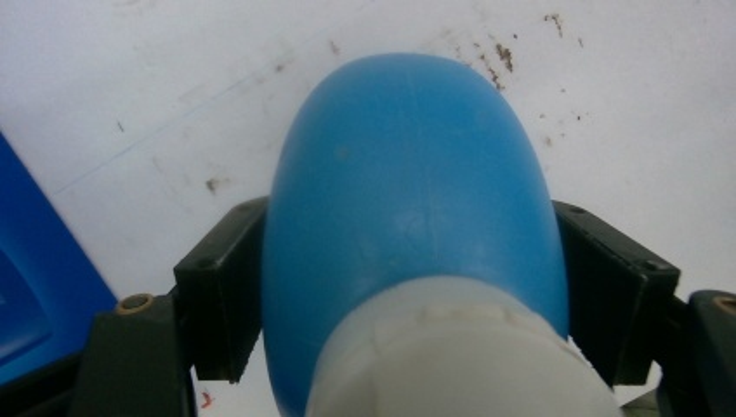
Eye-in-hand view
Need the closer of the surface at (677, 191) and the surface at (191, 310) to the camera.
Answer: the surface at (191, 310)
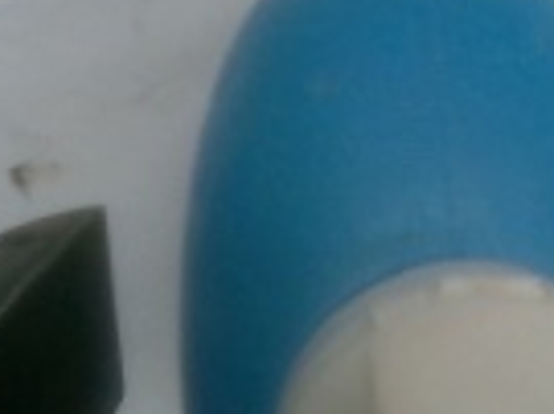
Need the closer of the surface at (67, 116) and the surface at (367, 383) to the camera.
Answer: the surface at (367, 383)
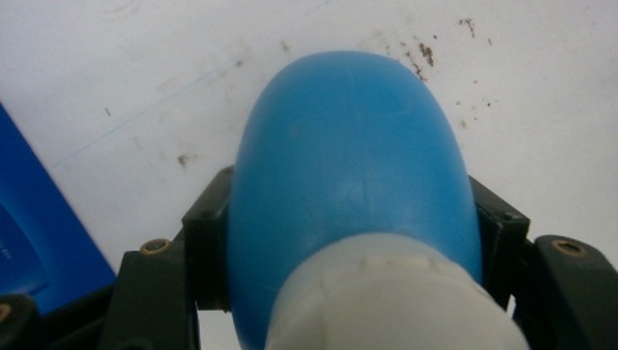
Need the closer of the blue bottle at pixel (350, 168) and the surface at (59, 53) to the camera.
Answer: the blue bottle at pixel (350, 168)
